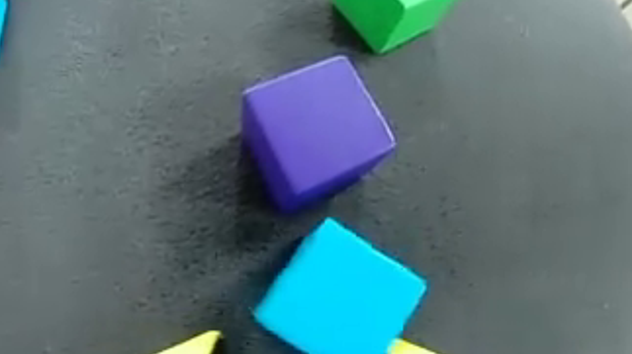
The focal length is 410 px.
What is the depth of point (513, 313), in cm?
12.6
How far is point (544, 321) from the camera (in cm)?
12.7
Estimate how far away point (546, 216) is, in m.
0.14
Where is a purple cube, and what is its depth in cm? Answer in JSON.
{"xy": [314, 126], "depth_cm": 10.1}
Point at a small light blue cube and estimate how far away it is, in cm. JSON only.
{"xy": [345, 300], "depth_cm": 8.8}
